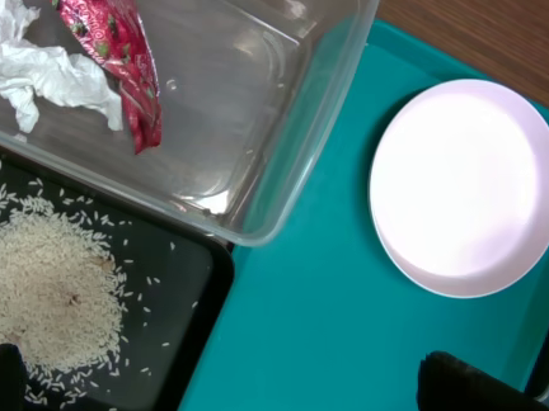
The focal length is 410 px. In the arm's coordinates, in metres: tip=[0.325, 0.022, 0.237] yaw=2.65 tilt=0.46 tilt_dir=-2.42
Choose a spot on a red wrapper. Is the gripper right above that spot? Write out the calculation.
Red wrapper: pixel (99, 13)
Going straight down, the gripper lands at: (172, 254)
Gap right in the picture ≈ -0.053 m
Gap up in the picture ≈ 0.170 m
Picture right, in the arm's axes = (cos(yaw), sin(yaw)) = (cos(2.65), sin(2.65)) = (-0.882, 0.472)
Picture up, in the arm's axes = (-sin(yaw), cos(yaw)) = (-0.472, -0.882)
Move = gap right · picture right + gap up · picture up = -0.053 · (-0.882, 0.472) + 0.170 · (-0.472, -0.882) = (-0.033, -0.175) m
New position = tip + move = (0.325, 0.022) + (-0.033, -0.175) = (0.292, -0.153) m
Distance to move = √((-0.033)² + (-0.175)²) = 0.178 m
Lined up (within 0.02 m)? 0.178 ≥ 0.02, so no
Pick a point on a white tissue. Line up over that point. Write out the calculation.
White tissue: pixel (14, 67)
Going straight down, the gripper lands at: (172, 254)
Gap right in the picture ≈ -0.106 m
Gap up in the picture ≈ 0.128 m
Picture right, in the arm's axes = (cos(yaw), sin(yaw)) = (cos(2.65), sin(2.65)) = (-0.882, 0.472)
Picture up, in the arm's axes = (-sin(yaw), cos(yaw)) = (-0.472, -0.882)
Move = gap right · picture right + gap up · picture up = -0.106 · (-0.882, 0.472) + 0.128 · (-0.472, -0.882) = (0.033, -0.163) m
New position = tip + move = (0.325, 0.022) + (0.033, -0.163) = (0.358, -0.141) m
Distance to move = √(0.033² + (-0.163)²) = 0.166 m
Lined up to begin with (within 0.02 m)? 0.166 ≥ 0.02, so no
